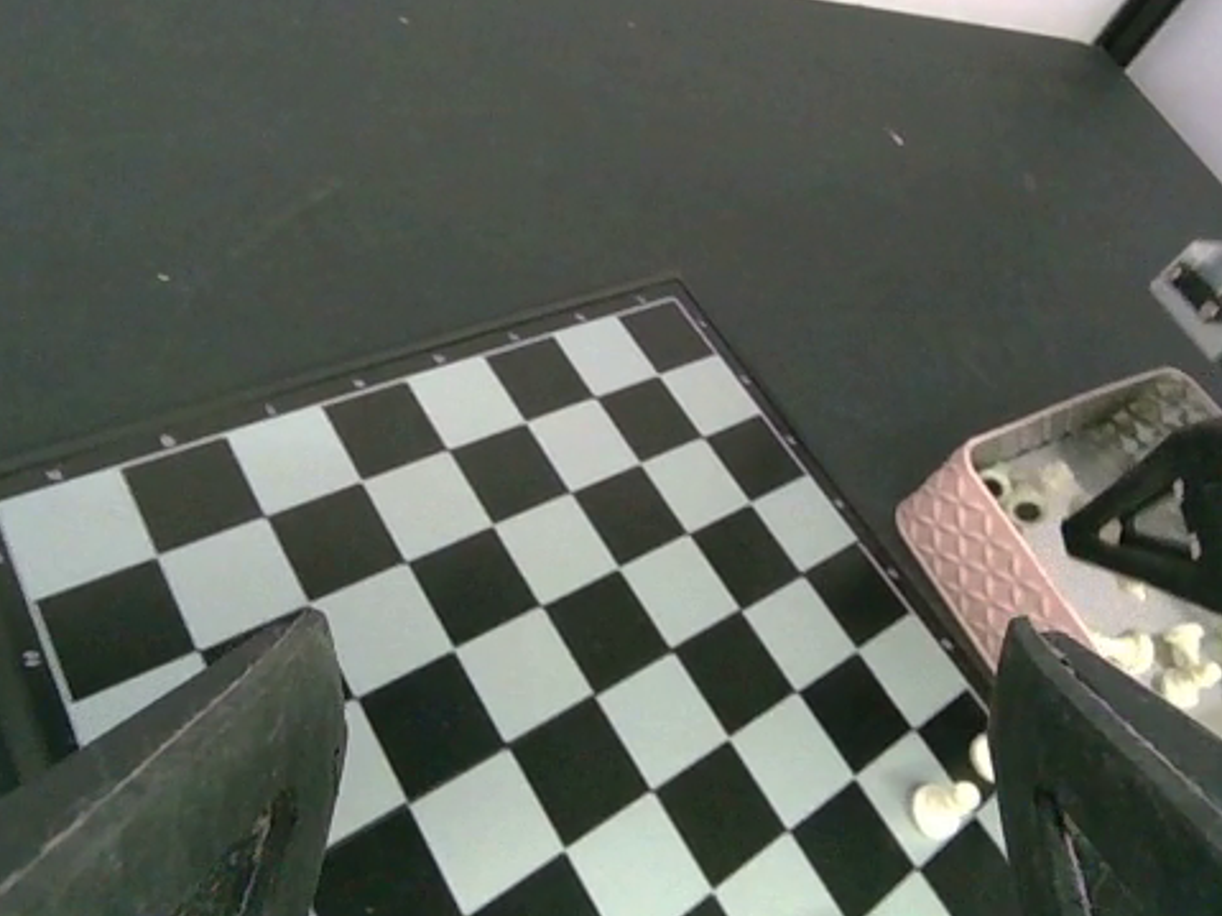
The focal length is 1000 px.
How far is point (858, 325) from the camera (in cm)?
48.8
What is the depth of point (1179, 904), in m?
0.06
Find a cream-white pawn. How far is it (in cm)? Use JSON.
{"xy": [942, 805], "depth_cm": 32.0}
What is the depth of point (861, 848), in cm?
30.5
